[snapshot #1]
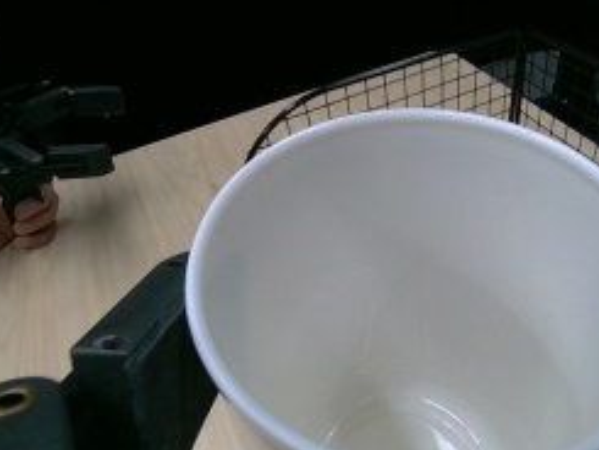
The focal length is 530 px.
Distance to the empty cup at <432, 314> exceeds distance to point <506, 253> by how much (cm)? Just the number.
2.3
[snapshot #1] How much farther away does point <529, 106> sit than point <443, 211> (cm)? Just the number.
43.4
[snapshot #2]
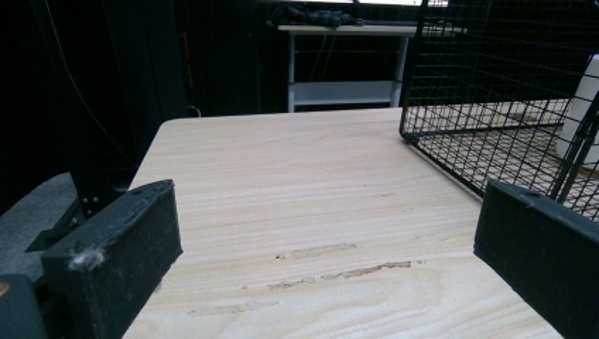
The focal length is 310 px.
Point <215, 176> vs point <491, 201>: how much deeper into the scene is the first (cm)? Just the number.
23.3
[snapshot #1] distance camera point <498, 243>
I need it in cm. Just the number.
9.2
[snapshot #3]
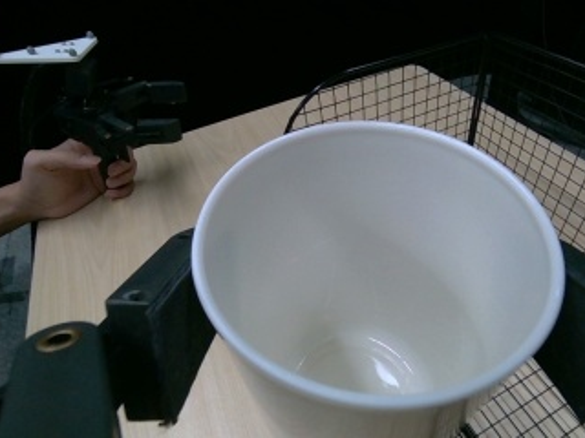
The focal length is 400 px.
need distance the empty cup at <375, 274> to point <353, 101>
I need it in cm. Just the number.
52.4
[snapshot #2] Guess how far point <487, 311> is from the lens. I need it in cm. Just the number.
17.1
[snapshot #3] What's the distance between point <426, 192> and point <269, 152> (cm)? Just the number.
3.6
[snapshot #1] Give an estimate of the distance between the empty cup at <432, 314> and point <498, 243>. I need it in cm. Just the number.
2.9
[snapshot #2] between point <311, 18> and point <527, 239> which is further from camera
point <311, 18>
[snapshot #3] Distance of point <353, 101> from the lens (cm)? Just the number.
59.9
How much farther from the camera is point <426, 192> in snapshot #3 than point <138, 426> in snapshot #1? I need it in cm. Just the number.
2.3
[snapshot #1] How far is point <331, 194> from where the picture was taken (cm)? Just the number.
9.2
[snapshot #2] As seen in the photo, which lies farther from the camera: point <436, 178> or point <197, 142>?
point <197, 142>
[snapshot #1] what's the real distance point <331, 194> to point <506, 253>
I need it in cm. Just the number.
3.3
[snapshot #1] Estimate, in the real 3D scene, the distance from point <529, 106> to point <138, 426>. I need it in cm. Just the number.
54.8
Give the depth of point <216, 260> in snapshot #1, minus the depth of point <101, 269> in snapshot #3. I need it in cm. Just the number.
-34.3
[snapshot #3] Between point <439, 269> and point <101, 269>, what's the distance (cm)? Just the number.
39.9
